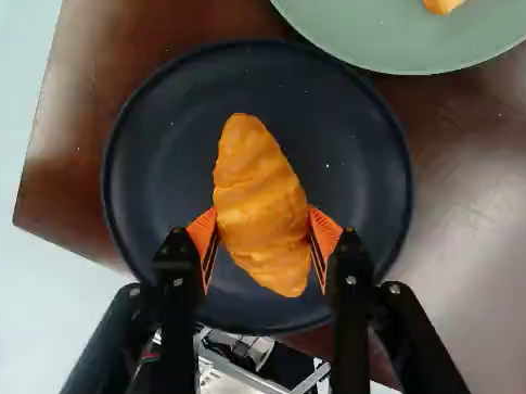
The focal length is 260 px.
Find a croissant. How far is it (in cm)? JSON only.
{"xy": [258, 210], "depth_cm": 16.2}
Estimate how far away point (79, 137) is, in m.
0.221
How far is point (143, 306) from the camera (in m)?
0.116
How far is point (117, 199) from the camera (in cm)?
21.9
